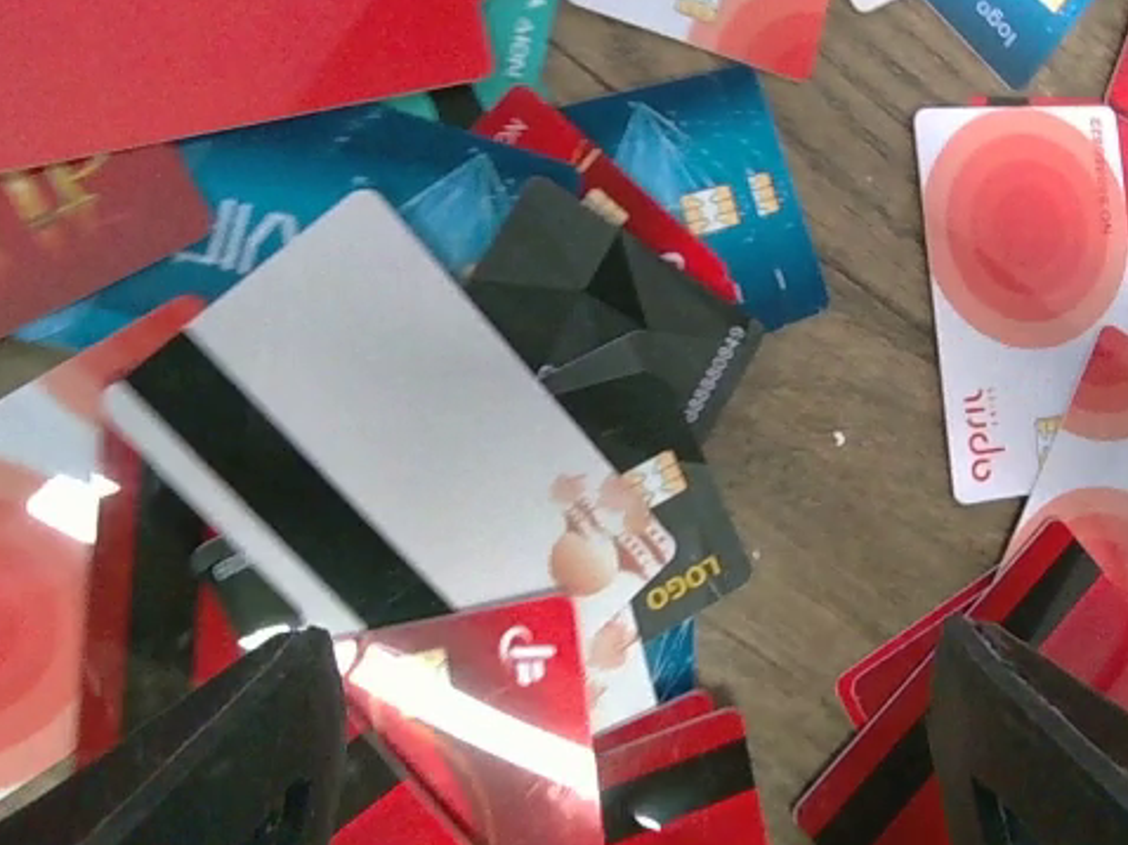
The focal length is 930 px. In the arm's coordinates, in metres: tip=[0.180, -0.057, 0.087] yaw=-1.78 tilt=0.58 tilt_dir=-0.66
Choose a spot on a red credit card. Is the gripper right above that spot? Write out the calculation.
Red credit card: pixel (683, 820)
Going straight down, the gripper lands at: (528, 576)
Error right in the picture ≈ 0.031 m
Error up in the picture ≈ -0.049 m
Picture right, in the arm's axes = (cos(yaw), sin(yaw)) = (cos(-1.78), sin(-1.78)) = (-0.208, -0.978)
Picture up, in the arm's axes = (-sin(yaw), cos(yaw)) = (0.978, -0.208)
Move = error right × picture right + error up × picture up = 0.031 × (-0.208, -0.978) + (-0.049) × (0.978, -0.208) = (-0.054, -0.020) m
Goal = tip + move = (0.180, -0.057) + (-0.054, -0.020) = (0.126, -0.077) m
Distance to move = √((-0.054)² + (-0.020)²) = 0.058 m
Lined up (within 0.02 m)? 0.058 ≥ 0.02, so no
